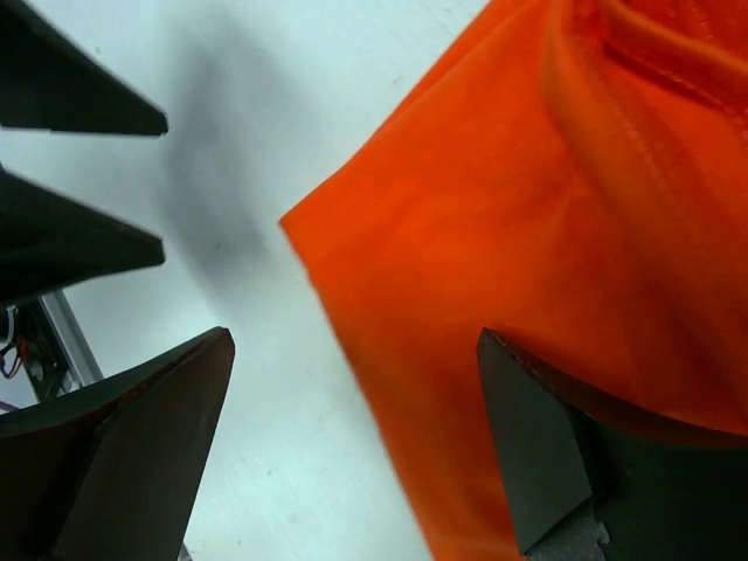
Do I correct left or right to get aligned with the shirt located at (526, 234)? right
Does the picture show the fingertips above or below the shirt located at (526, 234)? below
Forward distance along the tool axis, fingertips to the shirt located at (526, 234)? ~1.4 inches
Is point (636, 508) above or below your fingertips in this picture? below
